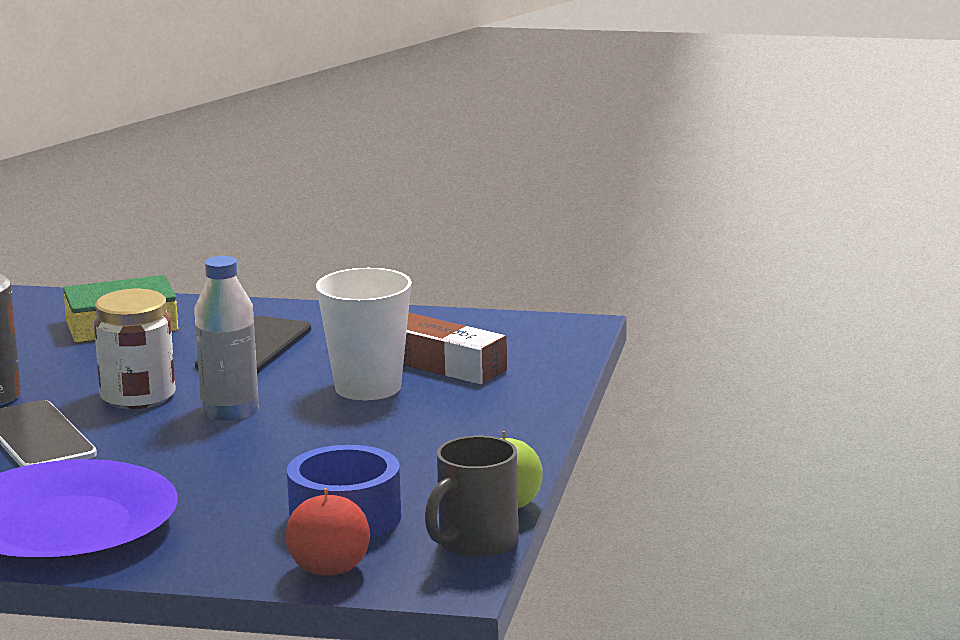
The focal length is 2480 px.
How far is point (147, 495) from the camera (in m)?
2.18
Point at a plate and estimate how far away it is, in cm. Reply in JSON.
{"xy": [79, 506], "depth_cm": 218.4}
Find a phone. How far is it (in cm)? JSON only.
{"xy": [41, 434], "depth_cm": 232.6}
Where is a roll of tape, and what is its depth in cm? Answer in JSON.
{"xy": [350, 481], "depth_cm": 218.8}
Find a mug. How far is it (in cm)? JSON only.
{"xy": [475, 497], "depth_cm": 206.2}
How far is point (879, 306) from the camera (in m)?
4.66
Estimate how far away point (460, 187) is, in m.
5.41
